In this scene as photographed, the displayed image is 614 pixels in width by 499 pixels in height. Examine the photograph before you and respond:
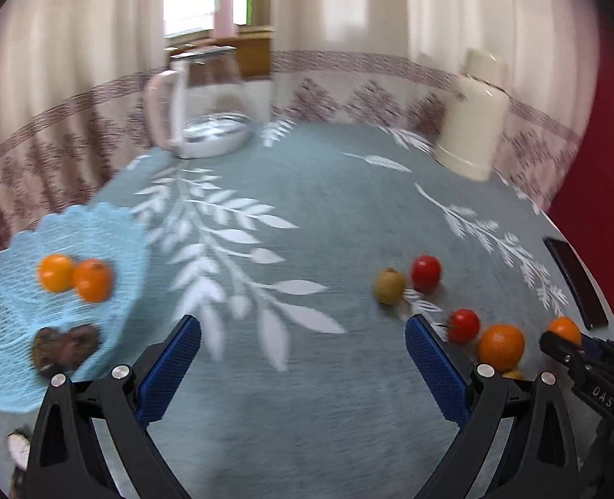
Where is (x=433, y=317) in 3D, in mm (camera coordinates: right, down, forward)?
(101, 55, 183)

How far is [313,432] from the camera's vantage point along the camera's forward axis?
0.120m

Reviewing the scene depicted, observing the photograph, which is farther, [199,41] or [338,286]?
[199,41]

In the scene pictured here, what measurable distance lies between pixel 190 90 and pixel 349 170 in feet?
0.934

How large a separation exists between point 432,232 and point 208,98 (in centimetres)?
40.4

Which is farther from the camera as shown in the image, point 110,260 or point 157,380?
point 110,260

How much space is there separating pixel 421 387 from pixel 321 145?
0.390m

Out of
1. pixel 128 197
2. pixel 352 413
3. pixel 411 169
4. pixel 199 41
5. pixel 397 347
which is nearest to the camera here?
pixel 352 413

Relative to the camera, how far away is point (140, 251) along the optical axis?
0.538ft

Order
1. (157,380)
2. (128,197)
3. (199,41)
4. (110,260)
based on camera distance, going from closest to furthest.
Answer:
(157,380)
(110,260)
(128,197)
(199,41)

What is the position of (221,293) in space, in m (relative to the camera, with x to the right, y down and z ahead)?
(-0.068, 0.035, 0.193)

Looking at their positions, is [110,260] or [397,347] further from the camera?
[110,260]

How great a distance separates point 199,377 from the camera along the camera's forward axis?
0.459 feet

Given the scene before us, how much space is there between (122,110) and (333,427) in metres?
0.718

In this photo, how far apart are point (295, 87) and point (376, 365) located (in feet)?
1.828

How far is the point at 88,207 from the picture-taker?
26.2 cm

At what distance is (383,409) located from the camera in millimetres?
130

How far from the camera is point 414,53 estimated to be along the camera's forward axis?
0.443 meters

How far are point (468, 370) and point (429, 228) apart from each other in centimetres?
22.6

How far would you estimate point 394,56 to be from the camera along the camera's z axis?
17.50 inches

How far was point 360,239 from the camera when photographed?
0.811 ft

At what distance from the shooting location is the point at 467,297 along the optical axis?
0.197 meters

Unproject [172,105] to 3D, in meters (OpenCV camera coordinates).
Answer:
(-0.211, -0.228, 0.319)
